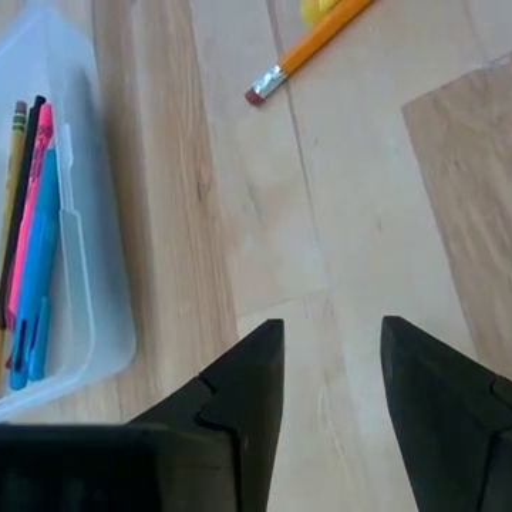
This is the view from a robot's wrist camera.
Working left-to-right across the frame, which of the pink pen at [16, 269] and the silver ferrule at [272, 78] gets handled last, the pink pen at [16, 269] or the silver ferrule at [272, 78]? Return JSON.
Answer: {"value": "the silver ferrule"}
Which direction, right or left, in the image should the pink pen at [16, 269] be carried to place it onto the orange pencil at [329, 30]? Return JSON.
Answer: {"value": "right"}
